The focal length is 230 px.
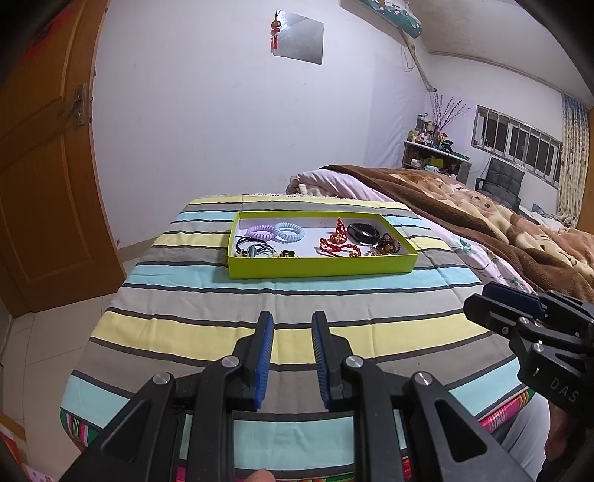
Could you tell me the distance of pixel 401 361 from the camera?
20.0 centimetres

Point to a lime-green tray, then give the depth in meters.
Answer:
(319, 265), 0.297 meters

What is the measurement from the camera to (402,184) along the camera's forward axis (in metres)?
0.822

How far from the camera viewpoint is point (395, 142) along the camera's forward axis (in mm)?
2039

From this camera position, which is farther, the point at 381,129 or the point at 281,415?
the point at 381,129

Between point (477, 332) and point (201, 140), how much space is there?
140.6cm

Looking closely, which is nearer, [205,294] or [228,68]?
[205,294]

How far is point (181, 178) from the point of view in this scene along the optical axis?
1146 millimetres

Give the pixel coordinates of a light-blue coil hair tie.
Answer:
[290, 232]

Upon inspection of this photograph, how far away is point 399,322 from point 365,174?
73.9cm

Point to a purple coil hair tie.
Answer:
(260,233)

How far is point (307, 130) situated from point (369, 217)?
1.300 metres

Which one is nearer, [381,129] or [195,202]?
[195,202]

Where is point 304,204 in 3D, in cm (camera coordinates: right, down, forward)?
(2.4, -12.7, 52.5)

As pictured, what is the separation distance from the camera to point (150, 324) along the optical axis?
0.705 feet

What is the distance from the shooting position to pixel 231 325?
232mm

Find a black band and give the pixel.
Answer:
(364, 233)

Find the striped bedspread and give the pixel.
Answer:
[260, 308]

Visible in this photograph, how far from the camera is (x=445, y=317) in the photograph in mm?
251

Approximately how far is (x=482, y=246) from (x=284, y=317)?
0.631 metres

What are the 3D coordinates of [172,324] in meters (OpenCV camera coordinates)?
(-0.136, 0.073, 0.221)

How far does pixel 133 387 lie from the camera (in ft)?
0.487
